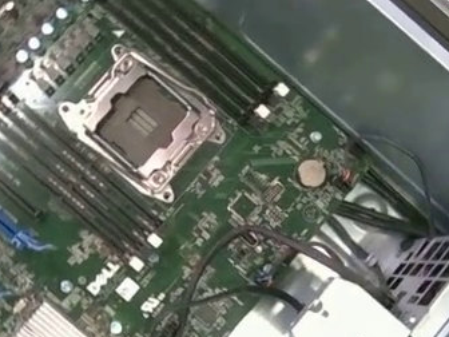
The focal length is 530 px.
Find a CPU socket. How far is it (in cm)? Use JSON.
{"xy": [143, 118], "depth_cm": 37.2}
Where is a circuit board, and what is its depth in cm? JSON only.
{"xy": [54, 237], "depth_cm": 36.5}
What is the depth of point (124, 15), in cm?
37.5
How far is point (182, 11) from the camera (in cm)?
37.7
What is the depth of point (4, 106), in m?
0.364
